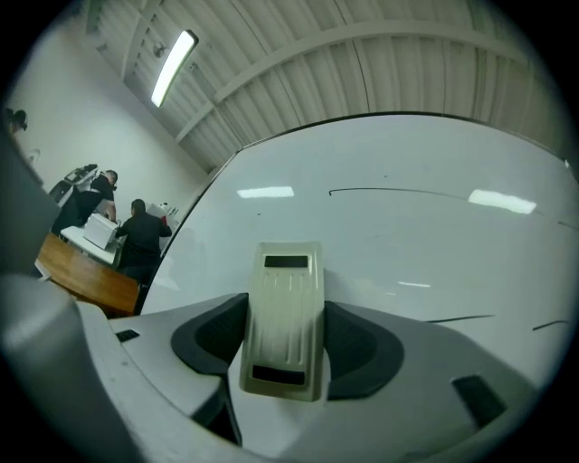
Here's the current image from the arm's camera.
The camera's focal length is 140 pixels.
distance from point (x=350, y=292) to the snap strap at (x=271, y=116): Snap strap not visible.
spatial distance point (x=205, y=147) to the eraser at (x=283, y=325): 286.2 centimeters.
